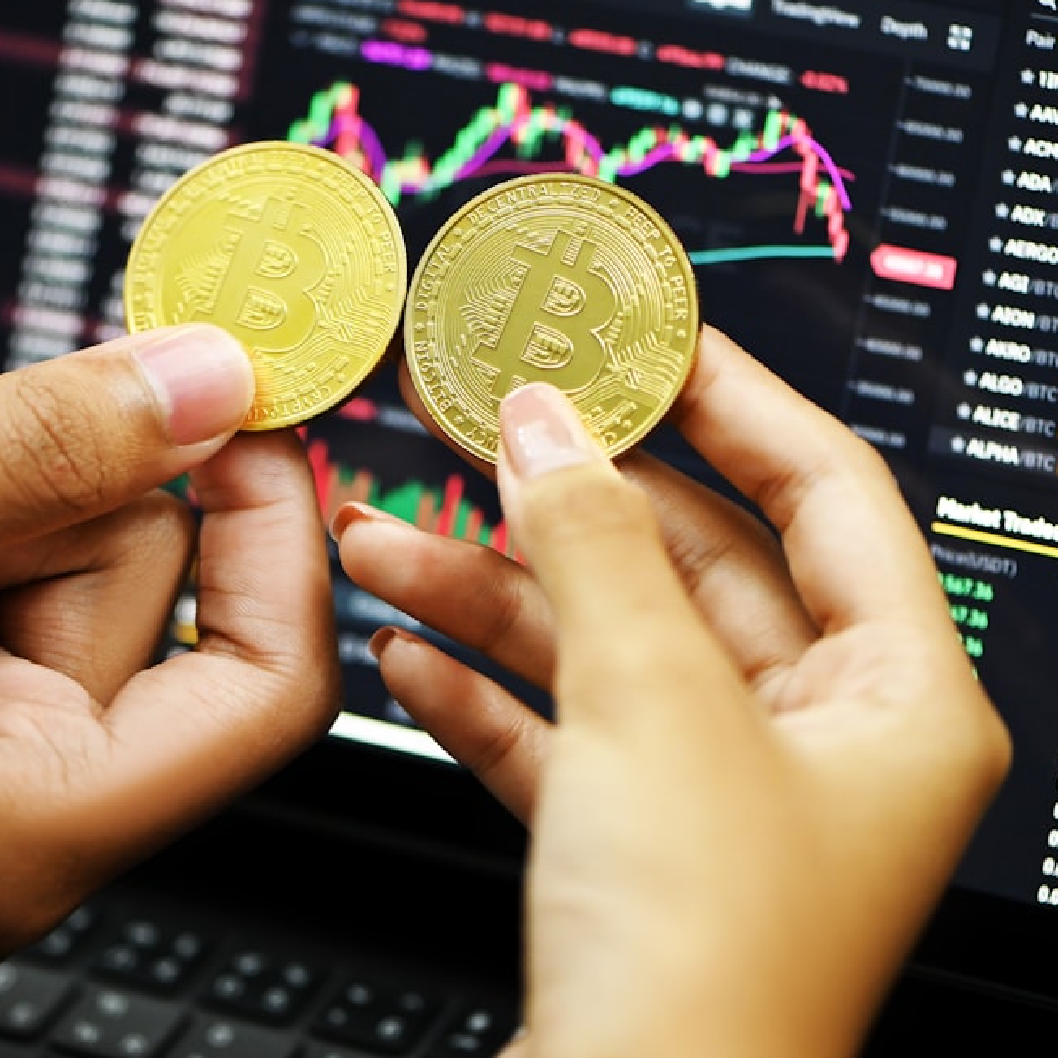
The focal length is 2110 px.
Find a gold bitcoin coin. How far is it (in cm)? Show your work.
Pixel: (550, 310)
Opposite edges: (404, 330), (693, 291)
Apparent size = √((693 − 404)² + (330 − 291)²) = 292 px
Actual size ≈ 3.8 cm
Distance = focal length × actual size ÷ apparent size = 2110 × 3.8 ÷ 292 = 27.5 cm
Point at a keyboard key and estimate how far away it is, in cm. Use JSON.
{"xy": [8, 1000], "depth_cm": 30.6}
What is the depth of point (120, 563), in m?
0.277
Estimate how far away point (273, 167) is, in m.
0.278
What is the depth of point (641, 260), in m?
0.272
